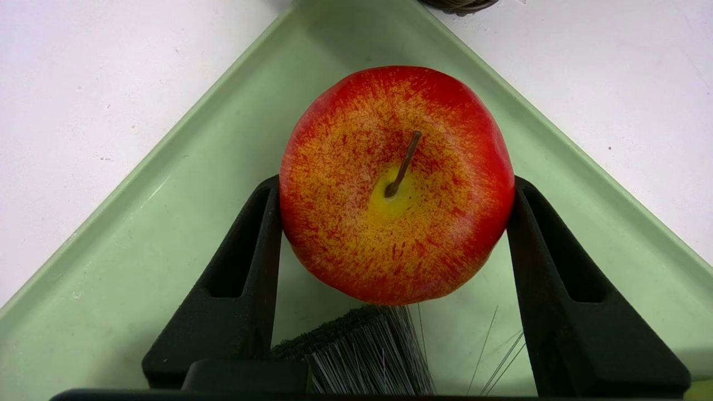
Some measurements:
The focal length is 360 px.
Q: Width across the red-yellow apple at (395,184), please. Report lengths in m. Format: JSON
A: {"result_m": 0.067}
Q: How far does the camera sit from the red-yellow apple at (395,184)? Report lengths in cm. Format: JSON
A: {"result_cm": 9.9}
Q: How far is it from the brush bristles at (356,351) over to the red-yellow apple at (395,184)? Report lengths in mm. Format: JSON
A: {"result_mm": 71}
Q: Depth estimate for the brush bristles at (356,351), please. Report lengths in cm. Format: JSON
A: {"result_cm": 13.4}
